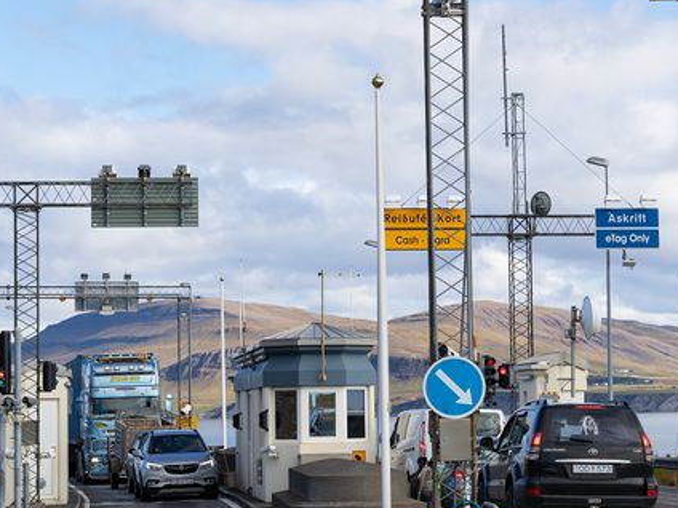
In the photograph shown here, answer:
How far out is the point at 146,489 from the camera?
141ft

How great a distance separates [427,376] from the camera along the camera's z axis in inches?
692

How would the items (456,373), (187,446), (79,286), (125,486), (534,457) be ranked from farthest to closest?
(79,286), (125,486), (187,446), (534,457), (456,373)

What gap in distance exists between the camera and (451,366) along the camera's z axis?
1775 centimetres

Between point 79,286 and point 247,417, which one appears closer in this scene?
point 247,417

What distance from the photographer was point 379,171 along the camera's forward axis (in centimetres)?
2453

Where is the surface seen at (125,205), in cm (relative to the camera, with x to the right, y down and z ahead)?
(-574, -131, 4684)

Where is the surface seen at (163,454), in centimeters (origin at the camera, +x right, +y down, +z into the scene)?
(-437, 501, 4351)

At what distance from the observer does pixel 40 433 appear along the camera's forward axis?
39.3 meters

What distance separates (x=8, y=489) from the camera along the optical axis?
3681cm

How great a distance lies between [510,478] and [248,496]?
1924 centimetres

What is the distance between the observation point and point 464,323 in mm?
28614

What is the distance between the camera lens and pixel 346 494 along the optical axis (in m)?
29.6

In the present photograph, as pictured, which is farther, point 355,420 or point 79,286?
point 79,286

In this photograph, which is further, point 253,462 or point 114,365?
point 114,365

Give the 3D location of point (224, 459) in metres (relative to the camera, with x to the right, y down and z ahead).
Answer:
(-3.28, 5.90, 49.95)

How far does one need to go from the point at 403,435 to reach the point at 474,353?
420 inches

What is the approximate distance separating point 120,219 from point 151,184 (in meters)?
1.25

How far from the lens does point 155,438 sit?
146ft

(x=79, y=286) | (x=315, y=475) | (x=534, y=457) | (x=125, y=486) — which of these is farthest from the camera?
(x=79, y=286)

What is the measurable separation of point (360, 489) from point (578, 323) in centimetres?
2995

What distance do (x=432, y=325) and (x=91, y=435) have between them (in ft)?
122

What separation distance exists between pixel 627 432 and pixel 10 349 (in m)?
11.7
